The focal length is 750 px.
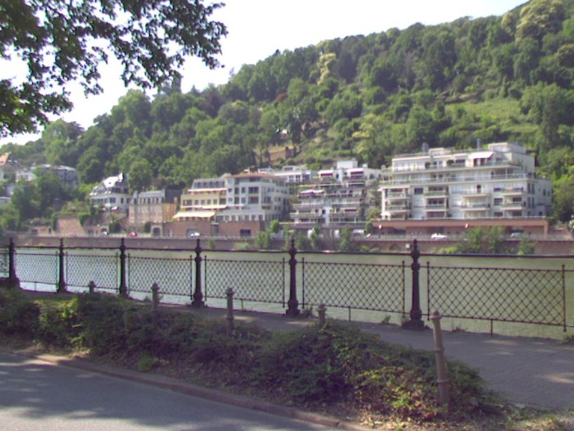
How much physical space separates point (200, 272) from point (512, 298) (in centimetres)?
656

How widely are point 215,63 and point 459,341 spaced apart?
14.0 metres

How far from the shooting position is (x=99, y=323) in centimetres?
940

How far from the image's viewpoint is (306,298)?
12.6m

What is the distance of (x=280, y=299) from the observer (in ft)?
42.6

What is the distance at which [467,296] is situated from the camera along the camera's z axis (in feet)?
34.2

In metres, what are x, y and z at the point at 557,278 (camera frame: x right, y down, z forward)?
(3.51, 0.80, 9.62)

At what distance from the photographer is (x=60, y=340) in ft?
32.4

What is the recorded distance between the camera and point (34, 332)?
410 inches

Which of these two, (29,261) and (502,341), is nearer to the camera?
(502,341)

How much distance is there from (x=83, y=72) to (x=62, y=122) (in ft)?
20.0

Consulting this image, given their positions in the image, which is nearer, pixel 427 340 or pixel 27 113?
pixel 427 340

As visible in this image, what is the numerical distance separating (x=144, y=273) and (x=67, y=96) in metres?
16.1

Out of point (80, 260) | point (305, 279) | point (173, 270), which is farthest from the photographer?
point (80, 260)

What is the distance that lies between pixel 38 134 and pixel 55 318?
23285mm

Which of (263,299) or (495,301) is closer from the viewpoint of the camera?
(495,301)

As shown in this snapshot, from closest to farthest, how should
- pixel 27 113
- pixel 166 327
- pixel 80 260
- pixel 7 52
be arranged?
pixel 166 327
pixel 80 260
pixel 27 113
pixel 7 52

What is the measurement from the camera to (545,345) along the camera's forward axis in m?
9.33

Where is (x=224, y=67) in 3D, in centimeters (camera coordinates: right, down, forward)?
(-181, -419, 2189)

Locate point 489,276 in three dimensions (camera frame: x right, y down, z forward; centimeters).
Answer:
(275, 81, 1007)

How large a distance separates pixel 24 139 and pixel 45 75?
6.27 metres

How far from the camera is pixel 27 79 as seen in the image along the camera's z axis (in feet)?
92.4

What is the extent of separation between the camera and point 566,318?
9404 mm
